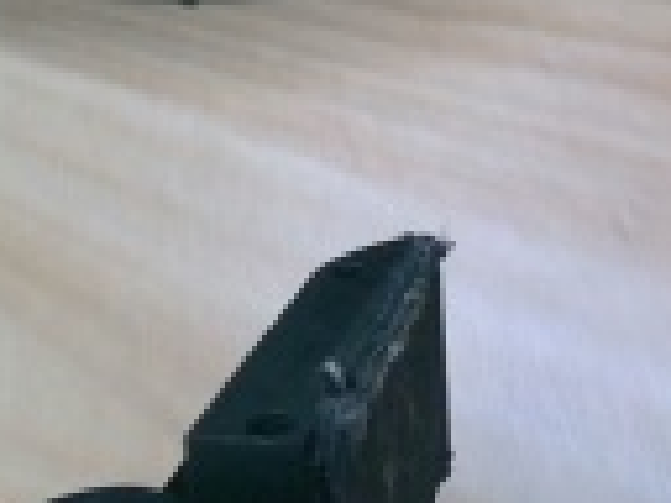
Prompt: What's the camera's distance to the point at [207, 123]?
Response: 18.0 centimetres

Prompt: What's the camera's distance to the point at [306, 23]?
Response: 18.9 centimetres

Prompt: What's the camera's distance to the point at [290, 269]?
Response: 16.1 centimetres

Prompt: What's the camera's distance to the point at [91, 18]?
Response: 19.9 centimetres

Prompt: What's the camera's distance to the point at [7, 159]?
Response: 18.4 centimetres

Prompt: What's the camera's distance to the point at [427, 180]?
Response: 16.5 centimetres

